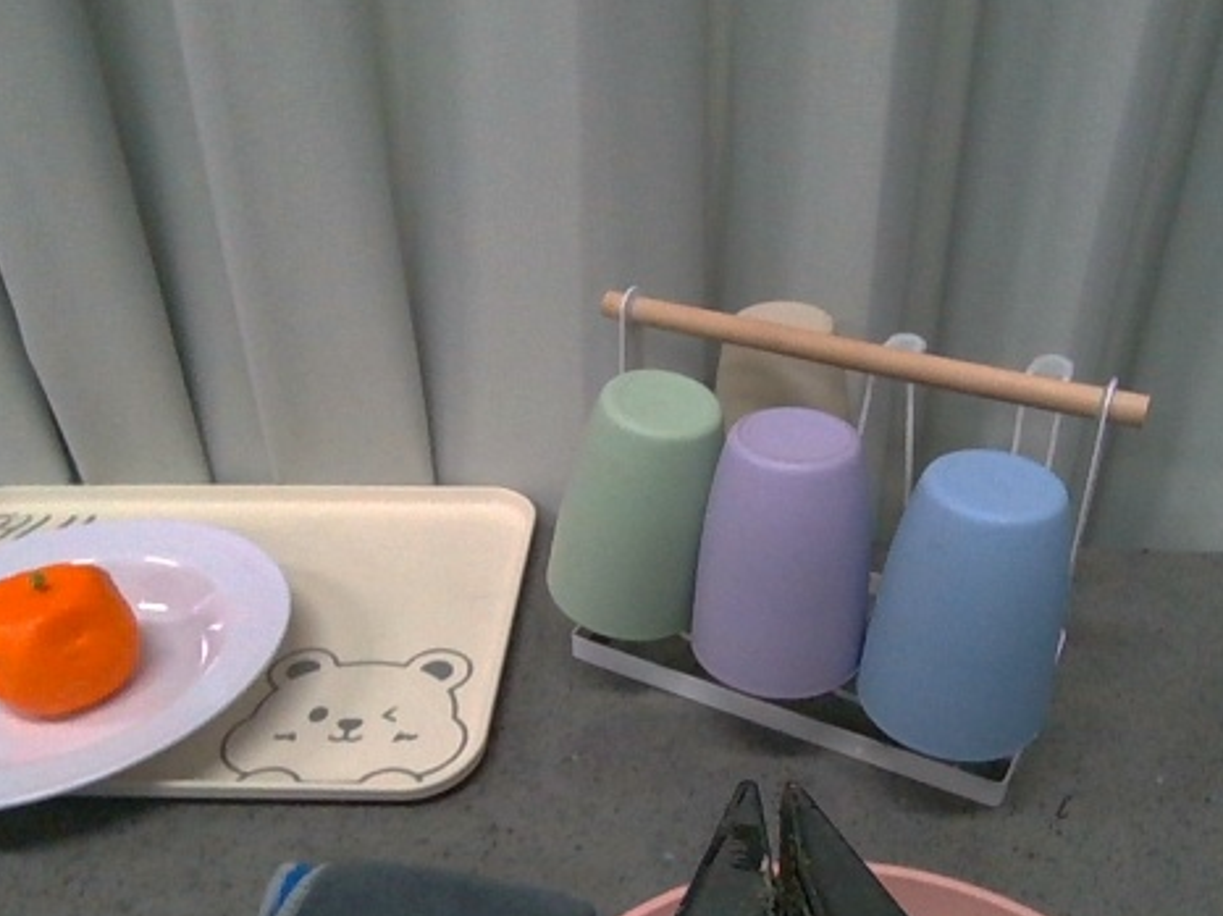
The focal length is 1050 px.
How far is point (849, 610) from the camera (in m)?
0.433
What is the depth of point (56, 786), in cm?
42.5
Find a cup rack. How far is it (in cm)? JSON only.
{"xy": [828, 720], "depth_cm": 50.0}
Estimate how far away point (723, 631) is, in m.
0.447
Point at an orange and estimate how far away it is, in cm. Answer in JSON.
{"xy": [53, 641], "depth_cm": 48.7}
